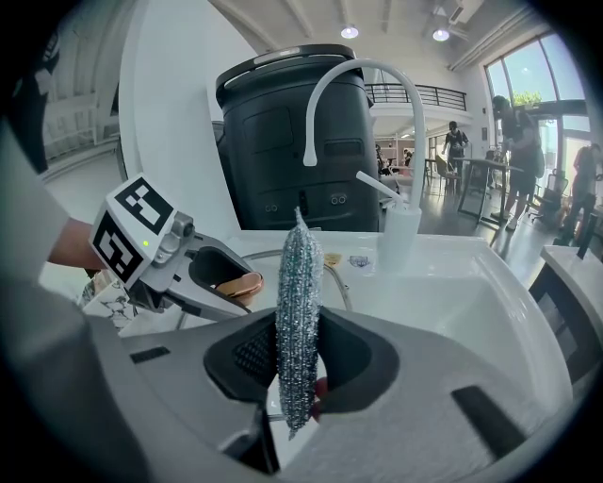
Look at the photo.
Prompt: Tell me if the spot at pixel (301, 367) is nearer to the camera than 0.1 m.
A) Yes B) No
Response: A)

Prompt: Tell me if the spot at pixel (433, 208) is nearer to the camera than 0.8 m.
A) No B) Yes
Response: A)

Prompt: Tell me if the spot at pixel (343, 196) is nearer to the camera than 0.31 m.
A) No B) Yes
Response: A)

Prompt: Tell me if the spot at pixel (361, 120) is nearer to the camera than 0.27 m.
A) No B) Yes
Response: A)

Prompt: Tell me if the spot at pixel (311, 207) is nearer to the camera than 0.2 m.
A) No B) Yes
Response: A)

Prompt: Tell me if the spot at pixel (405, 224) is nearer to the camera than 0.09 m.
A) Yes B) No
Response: B)

